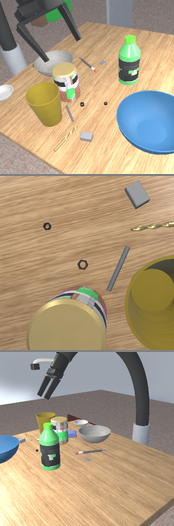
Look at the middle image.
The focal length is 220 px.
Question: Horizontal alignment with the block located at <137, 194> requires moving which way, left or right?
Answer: Right

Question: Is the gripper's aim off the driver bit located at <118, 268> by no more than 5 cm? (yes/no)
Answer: No

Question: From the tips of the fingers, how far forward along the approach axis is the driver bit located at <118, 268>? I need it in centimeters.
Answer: 16.3 cm

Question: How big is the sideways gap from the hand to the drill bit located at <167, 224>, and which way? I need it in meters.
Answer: Right by 0.110 m

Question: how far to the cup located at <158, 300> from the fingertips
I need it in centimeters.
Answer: 22.2 cm

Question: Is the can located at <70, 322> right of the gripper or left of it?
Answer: Left

